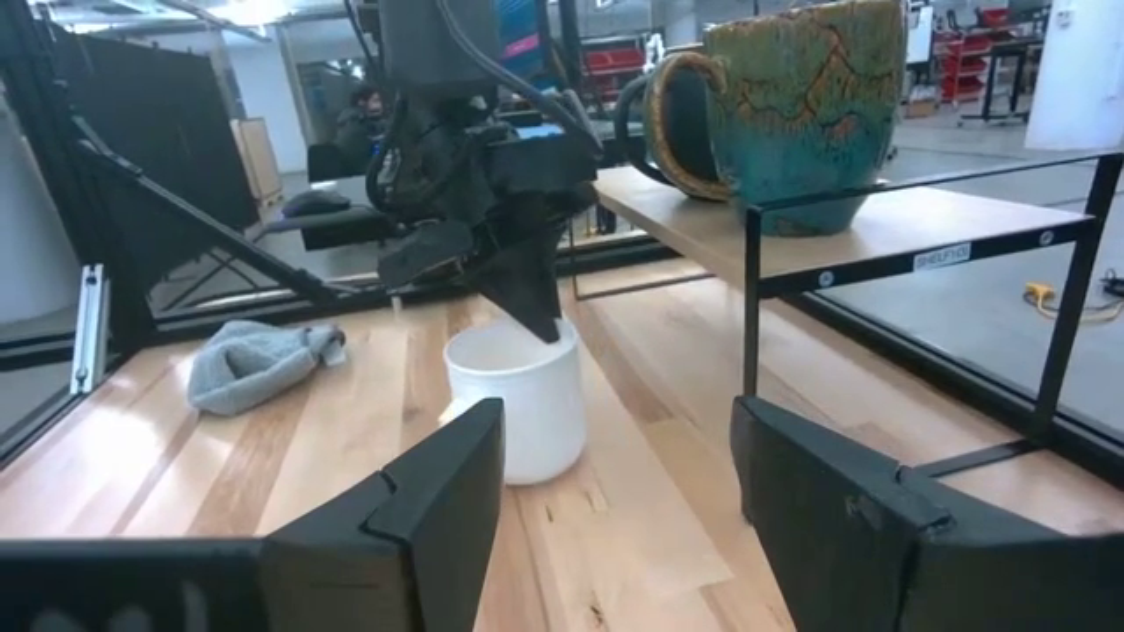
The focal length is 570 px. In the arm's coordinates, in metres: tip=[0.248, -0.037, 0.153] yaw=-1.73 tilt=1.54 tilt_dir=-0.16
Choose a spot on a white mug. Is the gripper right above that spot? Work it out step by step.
White mug: pixel (482, 351)
Going straight down, the gripper lands: below the image
Error right in the image ≈ -0.071 m
Error up in the image ≈ 0.249 m
Image right, in the arm's axes = (cos(yaw), sin(yaw)) = (cos(-1.73), sin(-1.73)) = (-0.159, -0.987)
Image up, in the arm's axes = (-sin(yaw), cos(yaw)) = (0.987, -0.159)
Move = error right × image right + error up × image up = -0.071 × (-0.159, -0.987) + 0.249 × (0.987, -0.159) = (0.257, 0.030) m
Target = tip + move = (0.248, -0.037) + (0.257, 0.030) = (0.505, -0.007) m
Distance to move = √(0.257² + 0.030²) = 0.259 m
Lined up (within 0.02 m)? 0.259 ≥ 0.02, so no
